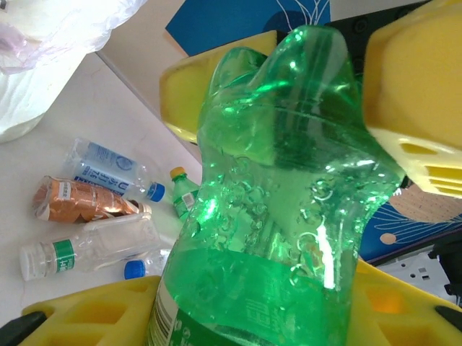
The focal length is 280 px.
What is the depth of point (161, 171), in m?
0.576
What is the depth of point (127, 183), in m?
0.441
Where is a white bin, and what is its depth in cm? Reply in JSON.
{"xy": [29, 80], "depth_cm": 30.3}
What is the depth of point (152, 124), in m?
0.631
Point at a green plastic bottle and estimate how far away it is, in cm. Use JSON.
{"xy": [281, 217], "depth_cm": 5.9}
